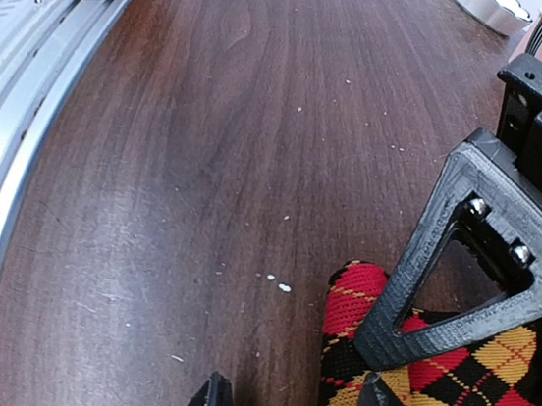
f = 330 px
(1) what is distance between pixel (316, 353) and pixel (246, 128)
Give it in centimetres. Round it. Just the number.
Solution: 11
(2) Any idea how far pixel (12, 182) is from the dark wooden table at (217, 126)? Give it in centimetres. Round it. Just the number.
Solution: 11
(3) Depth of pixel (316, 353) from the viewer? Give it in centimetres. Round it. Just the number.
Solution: 12
